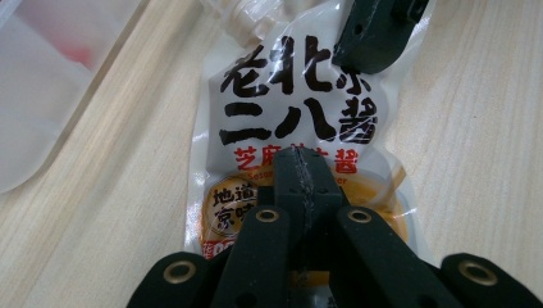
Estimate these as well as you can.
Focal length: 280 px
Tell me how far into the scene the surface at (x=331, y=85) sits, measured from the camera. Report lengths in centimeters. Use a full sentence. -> In this image, the depth of the surface at (x=331, y=85) is roughly 8.7 cm.
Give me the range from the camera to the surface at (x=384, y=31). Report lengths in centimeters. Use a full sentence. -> The picture puts the surface at (x=384, y=31) at a depth of 7.5 cm.
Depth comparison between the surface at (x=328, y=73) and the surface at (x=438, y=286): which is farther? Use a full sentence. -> Depth comparison of the surface at (x=328, y=73) and the surface at (x=438, y=286): the farther is the surface at (x=328, y=73).
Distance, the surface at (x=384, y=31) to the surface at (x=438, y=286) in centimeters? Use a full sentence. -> A straight line from the surface at (x=384, y=31) to the surface at (x=438, y=286) would be 6.3 cm long.
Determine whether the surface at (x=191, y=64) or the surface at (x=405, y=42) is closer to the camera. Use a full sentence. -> Of the surface at (x=405, y=42) and the surface at (x=191, y=64), the one nearer the lens is the surface at (x=405, y=42).
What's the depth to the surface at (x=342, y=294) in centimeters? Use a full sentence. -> The surface at (x=342, y=294) is at a depth of 6.8 cm.
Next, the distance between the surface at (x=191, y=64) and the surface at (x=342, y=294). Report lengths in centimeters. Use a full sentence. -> As the crow flies, the surface at (x=191, y=64) to the surface at (x=342, y=294) is 11.5 cm.
